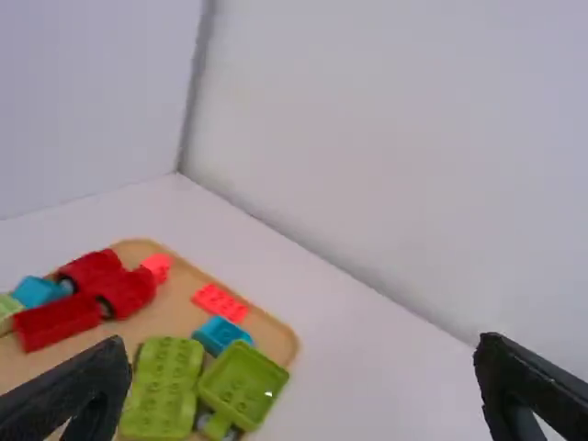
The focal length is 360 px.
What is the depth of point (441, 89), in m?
0.47
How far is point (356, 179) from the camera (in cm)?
56.3
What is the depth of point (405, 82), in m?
0.49
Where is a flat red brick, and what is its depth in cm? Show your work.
Position in the image: (219, 301)
Edges: (197, 290), (245, 317)
Size in the image = √((245 − 197)² + (317 − 290)²) = 55 px
True size ≈ 6.7 cm
Depth = focal length × true size ÷ size in the image = 360 × 6.7 ÷ 55 = 43.9 cm
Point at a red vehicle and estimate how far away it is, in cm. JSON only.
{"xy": [102, 280], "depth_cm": 37.7}
